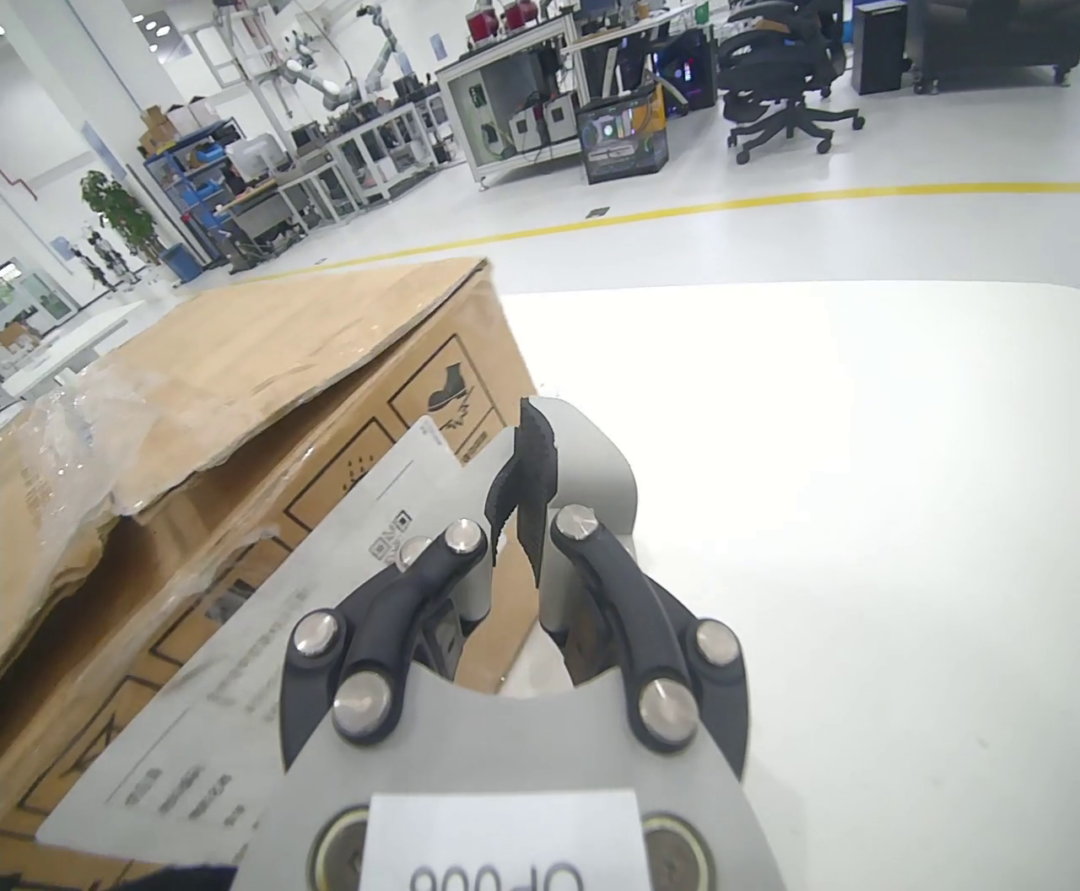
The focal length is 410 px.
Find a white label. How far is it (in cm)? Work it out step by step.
Pixel: (507, 842)
Endpoints: (364, 839), (644, 839)
Apparent size = 644 - 364 = 280 px
Actual size ≈ 3.5 cm
Distance from the camera = focal length · actual size / apparent size = 410 · 3.5 / 280 = 5.1 cm
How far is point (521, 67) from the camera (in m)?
2.912
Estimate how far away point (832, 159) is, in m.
1.791
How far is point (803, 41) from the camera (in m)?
1.696
